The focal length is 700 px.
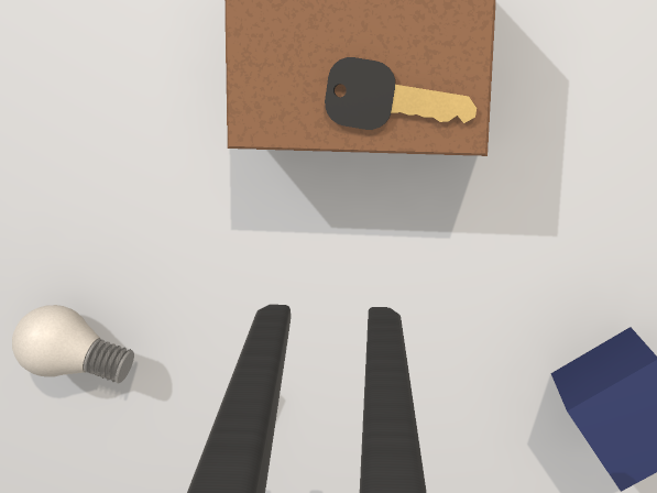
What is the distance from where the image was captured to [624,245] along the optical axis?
0.822 feet

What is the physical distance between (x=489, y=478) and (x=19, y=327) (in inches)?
7.52

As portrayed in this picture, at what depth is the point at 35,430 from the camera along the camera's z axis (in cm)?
30.3

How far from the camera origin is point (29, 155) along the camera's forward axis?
280 millimetres

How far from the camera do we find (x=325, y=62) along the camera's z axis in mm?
213

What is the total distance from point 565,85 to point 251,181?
121mm

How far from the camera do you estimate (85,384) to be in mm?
296

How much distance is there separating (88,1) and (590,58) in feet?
0.60

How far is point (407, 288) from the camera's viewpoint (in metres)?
0.27

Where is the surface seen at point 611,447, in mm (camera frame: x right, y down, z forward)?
(96, 68, 230)

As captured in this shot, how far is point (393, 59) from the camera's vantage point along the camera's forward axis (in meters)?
0.21

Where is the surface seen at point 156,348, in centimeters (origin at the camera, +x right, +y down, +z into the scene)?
(-6.9, 4.1, 28.7)

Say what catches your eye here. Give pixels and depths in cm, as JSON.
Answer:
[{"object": "bulb", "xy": [66, 346], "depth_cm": 26.8}, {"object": "block", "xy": [628, 408], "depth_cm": 22.7}, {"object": "key", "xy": [385, 97], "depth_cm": 21.0}, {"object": "box", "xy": [358, 23], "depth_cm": 21.0}]

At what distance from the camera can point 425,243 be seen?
0.860ft

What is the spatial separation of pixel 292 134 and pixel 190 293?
9.2cm
